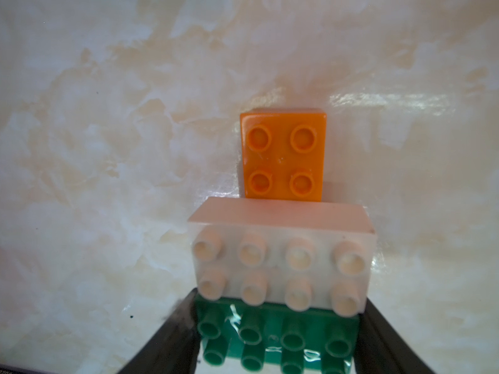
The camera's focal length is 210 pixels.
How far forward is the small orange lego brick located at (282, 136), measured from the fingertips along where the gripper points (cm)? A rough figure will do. 1 cm
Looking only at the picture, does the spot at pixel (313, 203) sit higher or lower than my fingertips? higher
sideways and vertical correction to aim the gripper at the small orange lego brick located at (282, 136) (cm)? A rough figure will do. right by 0 cm / up by 7 cm
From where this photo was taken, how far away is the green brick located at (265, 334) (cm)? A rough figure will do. 8 cm
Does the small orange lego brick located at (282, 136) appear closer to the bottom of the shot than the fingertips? no
